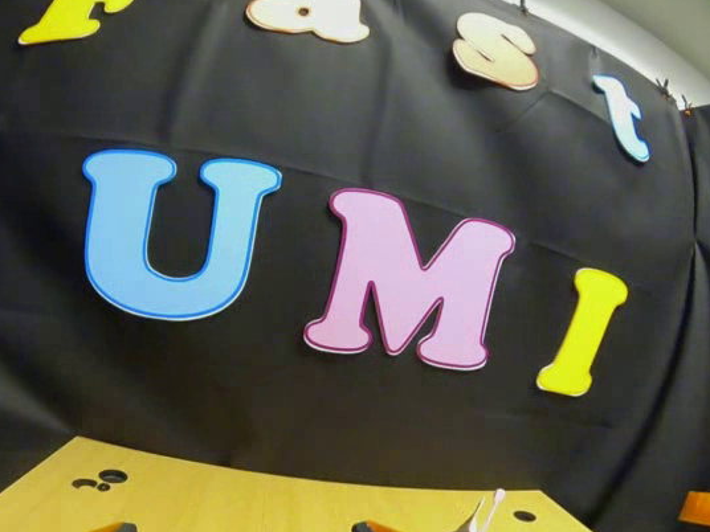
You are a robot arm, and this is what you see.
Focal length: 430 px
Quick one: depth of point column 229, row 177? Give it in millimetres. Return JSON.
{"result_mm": 697}
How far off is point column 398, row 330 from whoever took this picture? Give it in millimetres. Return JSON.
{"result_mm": 789}
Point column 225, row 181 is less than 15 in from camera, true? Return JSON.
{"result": false}
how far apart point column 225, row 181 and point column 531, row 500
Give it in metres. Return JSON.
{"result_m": 1.066}
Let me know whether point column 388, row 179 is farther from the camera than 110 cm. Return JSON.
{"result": false}
